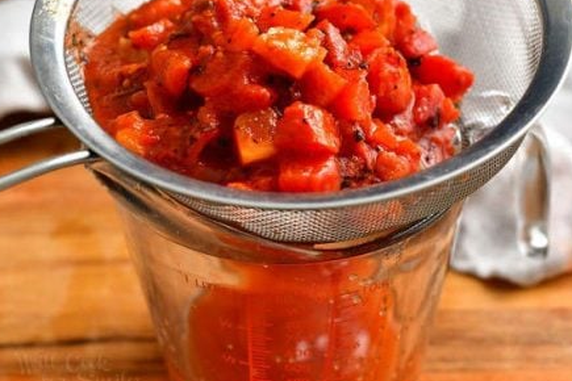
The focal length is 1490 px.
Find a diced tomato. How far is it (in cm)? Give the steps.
Pixel: (275, 82)
Edge pixels: (86, 70), (460, 93)
Apparent size = √((460 - 86)² + (93 - 70)²) = 375 px
Real size ≈ 13.8 cm
Depth = focal length · real size / apparent size = 1490 · 13.8 / 375 = 54.8 cm
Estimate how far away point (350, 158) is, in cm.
54.0
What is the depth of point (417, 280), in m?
0.590
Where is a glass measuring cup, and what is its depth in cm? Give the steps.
Pixel: (284, 317)
Edge pixels: (142, 283), (424, 351)
Apparent size = √((424 - 142)² + (351 - 283)²) = 290 px
Real size ≈ 11.4 cm
Depth = focal length · real size / apparent size = 1490 · 11.4 / 290 = 58.6 cm
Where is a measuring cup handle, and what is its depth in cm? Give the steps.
Pixel: (534, 195)
Edge pixels: (533, 256), (535, 125)
Apparent size = √((535 - 533)² + (256 - 125)²) = 131 px
Real size ≈ 5.8 cm
Depth = focal length · real size / apparent size = 1490 · 5.8 / 131 = 66.0 cm
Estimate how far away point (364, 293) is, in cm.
57.2
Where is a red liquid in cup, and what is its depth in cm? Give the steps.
Pixel: (296, 352)
Edge pixels: (172, 368), (417, 355)
Apparent size = √((417 - 172)² + (368 - 355)²) = 245 px
Real size ≈ 9.7 cm
Depth = focal length · real size / apparent size = 1490 · 9.7 / 245 = 59.0 cm
